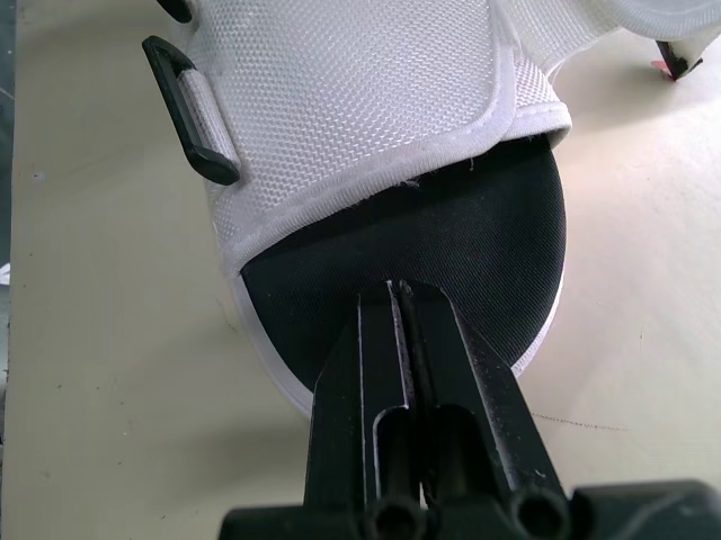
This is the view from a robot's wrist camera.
### Assess if the point at <621, 245> is at a larger distance from the camera than the point at <634, 432>.
Yes

### How far off is the point at <460, 78> from whoever took this picture? [centimetres] A rough figure will do. Spell it out.
Ten centimetres

### Seen from the camera, which is farther off, the point at <450, 288> or the point at <612, 114>?
The point at <612, 114>

### is the point at <375, 246> behind the point at <158, 332> depth-wise
No

### Kindly provide the distance between the point at <634, 432> and the point at <375, 246>. [centimetres] A rough figure will do. Spell it out.
Eight centimetres

